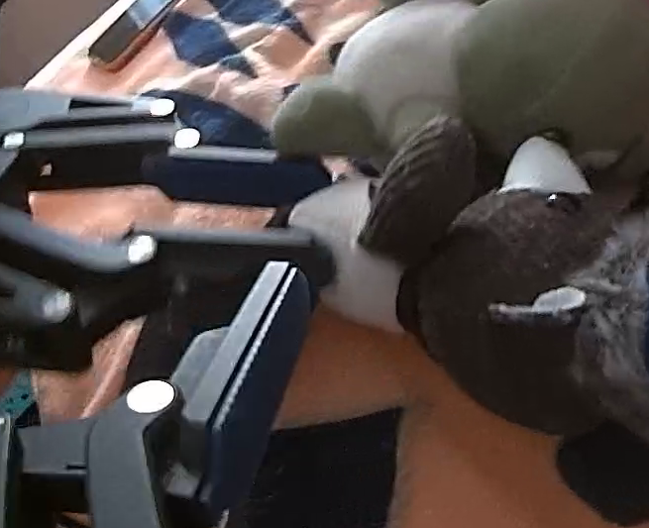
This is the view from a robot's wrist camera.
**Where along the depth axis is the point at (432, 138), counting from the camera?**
131 mm or so.

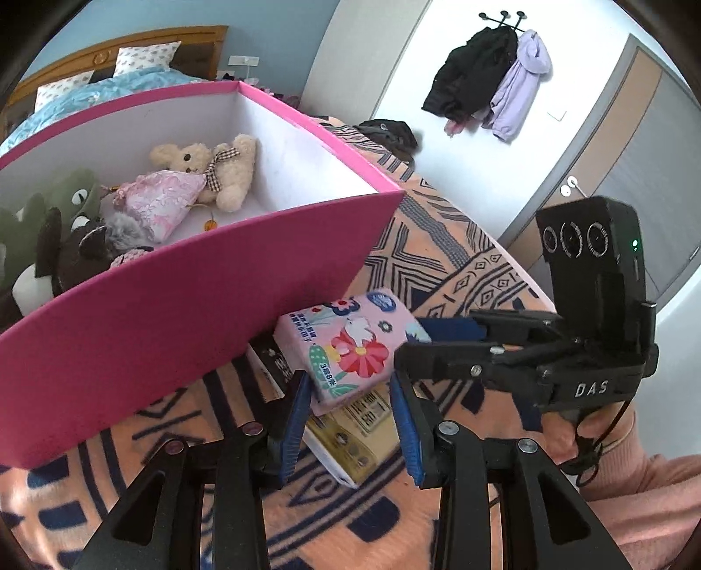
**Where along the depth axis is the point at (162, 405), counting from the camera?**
120 mm or so.

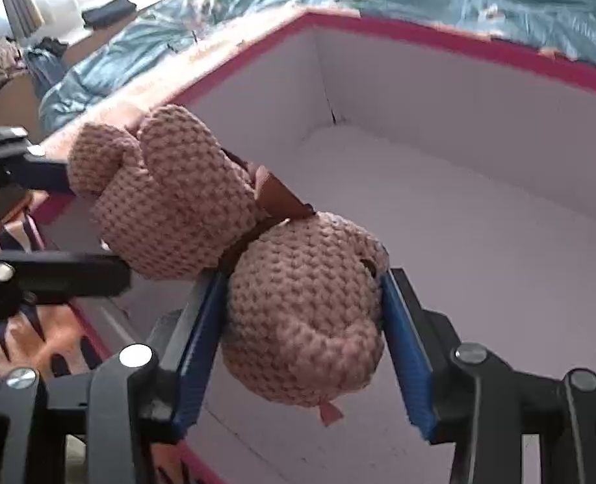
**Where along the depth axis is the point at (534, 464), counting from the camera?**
143 mm or so.

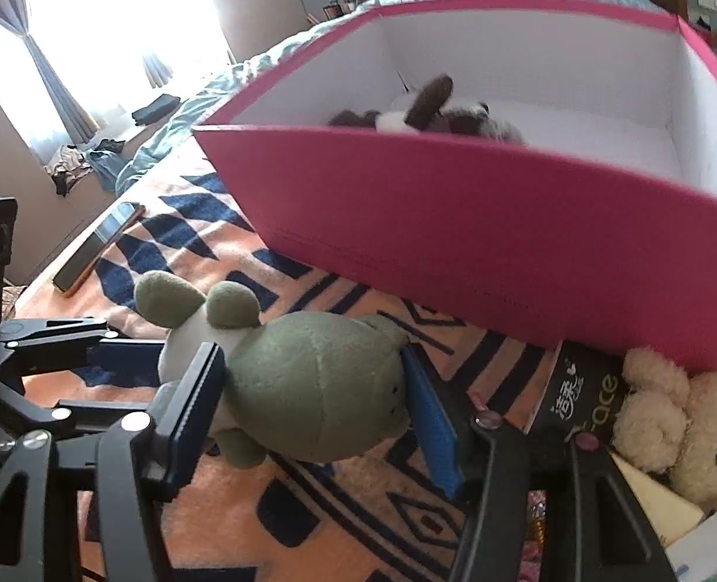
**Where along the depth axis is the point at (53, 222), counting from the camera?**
1426 mm or so.

